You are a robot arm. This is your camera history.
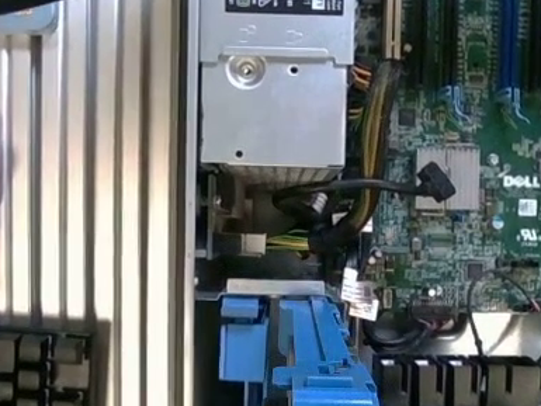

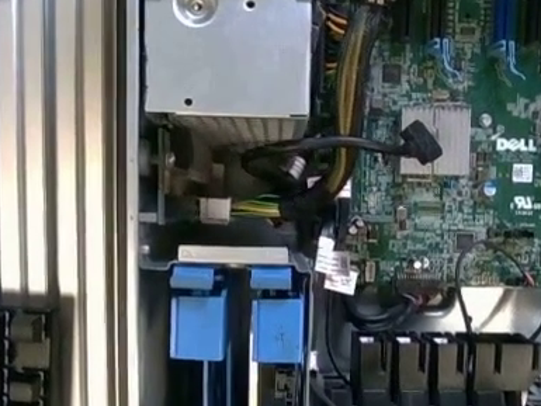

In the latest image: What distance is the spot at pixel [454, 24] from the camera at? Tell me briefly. It's roughly 362 mm from the lens.
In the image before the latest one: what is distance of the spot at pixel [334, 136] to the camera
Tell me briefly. It's about 242 mm away.
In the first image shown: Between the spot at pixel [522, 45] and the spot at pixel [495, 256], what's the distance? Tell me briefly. Approximately 148 mm.
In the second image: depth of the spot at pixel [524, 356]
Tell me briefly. Depth: 284 mm.
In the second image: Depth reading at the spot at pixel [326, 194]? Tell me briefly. 291 mm from the camera.
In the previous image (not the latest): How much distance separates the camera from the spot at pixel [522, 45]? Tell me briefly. Its depth is about 392 mm.
